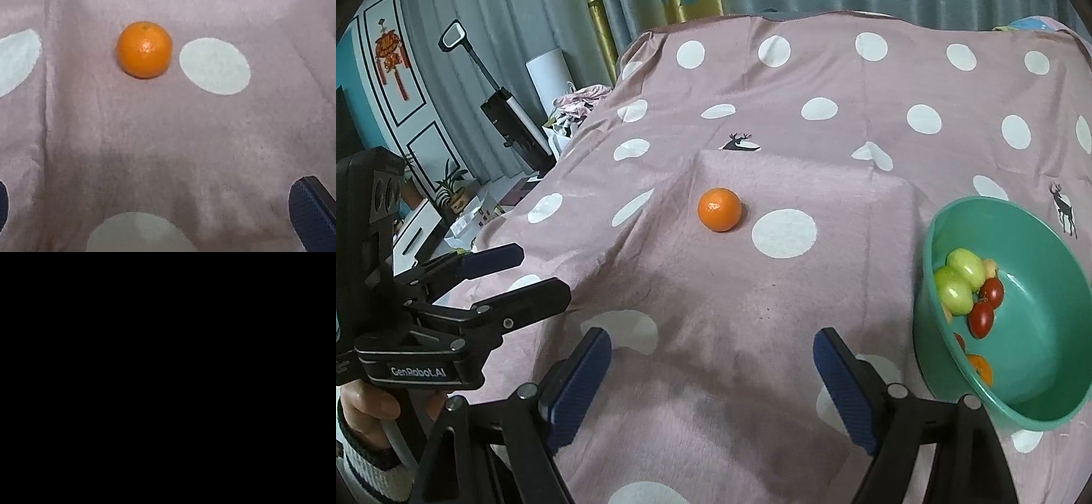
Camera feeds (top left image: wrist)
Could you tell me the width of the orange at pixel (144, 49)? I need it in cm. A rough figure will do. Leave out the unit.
5
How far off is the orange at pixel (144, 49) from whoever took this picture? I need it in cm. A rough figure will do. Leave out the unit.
28
